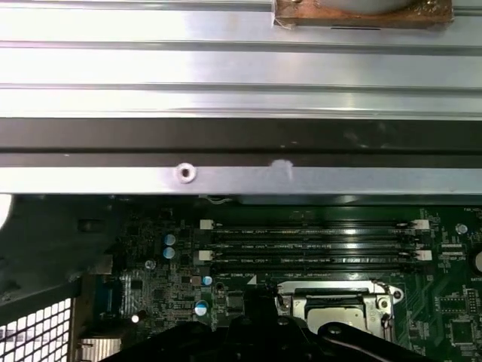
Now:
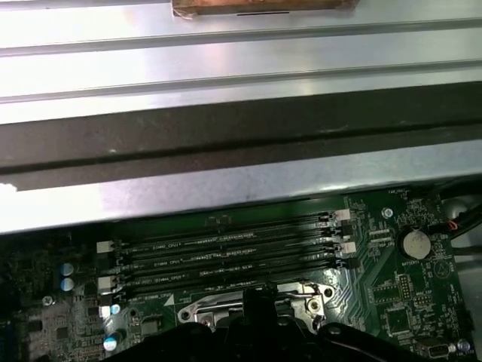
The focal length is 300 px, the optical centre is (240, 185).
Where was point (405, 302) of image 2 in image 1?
[471, 315]
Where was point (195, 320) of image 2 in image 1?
[275, 301]
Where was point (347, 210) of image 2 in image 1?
[426, 221]
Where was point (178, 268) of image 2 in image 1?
[262, 253]
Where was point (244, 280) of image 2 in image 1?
[321, 271]
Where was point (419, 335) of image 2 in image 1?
[480, 349]
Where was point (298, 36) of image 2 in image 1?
[387, 53]
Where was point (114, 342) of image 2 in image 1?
[204, 309]
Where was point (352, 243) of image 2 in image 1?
[429, 252]
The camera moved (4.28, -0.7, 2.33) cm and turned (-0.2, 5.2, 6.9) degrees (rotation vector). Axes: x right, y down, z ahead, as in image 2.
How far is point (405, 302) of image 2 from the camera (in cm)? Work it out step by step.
In image 1: (471, 315)
Lens distortion: small
With the camera's turn undone = (471, 315) rotated by (0.2, -5.2, -6.9) degrees = (443, 280)
Shift in x = 443 - 405 = 38 px
Pixels from centre = 443 - 240 = 203 px
Depth = (focal length * move right - pixels from centre * move ahead) / shift = (300 * 4.28 - 203 * 2.33) / 38 = (1284 - 472.99) / 38 = 811.01 / 38 = 21.3 cm
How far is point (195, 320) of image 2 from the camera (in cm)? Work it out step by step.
In image 1: (275, 301)
Lens distortion: small
With the camera's turn undone = (275, 301) rotated by (0.2, -5.2, -6.9) degrees = (261, 295)
Shift in x = 261 - 195 = 66 px
Pixels from centre = 261 - 240 = 21 px
Depth = (focal length * move right - pixels from centre * move ahead) / shift = (300 * 4.28 - 21 * 2.33) / 66 = (1284 - 48.93) / 66 = 1235.07 / 66 = 18.7 cm
